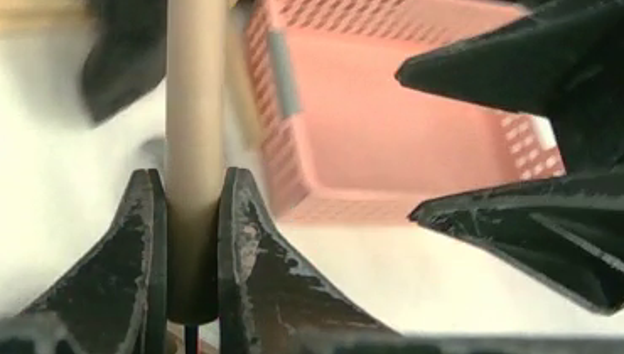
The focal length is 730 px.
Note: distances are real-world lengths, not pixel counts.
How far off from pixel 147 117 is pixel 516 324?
36.7 cm

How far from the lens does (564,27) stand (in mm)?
294

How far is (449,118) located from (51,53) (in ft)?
1.29

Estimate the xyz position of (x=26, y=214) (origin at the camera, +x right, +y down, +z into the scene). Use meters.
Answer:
(-0.205, 0.028, 0.504)

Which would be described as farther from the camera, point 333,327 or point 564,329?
point 564,329

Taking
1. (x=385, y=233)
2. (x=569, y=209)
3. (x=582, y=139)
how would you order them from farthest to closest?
(x=385, y=233) → (x=582, y=139) → (x=569, y=209)

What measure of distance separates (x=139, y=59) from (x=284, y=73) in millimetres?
116

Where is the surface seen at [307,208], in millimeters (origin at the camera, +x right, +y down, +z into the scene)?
(-6, 23, 577)

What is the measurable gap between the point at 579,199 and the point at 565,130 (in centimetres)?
7.9

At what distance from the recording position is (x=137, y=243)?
0.10 meters

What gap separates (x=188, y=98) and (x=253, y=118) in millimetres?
503

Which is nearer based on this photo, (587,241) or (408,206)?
(587,241)

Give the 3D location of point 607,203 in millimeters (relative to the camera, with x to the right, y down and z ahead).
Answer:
(94, 7, 253)

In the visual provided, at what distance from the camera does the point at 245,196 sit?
12.4cm

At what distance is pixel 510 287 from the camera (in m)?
0.70

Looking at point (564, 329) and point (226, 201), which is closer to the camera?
point (226, 201)

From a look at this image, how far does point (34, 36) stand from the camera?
0.56 m

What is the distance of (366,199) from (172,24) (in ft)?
1.53

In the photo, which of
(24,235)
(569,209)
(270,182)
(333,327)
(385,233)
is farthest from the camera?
(385,233)

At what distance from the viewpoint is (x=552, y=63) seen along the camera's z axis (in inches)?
12.15

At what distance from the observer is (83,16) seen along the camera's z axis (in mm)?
566

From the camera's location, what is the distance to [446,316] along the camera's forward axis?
25.48 inches

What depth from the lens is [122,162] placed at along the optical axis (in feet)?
1.83
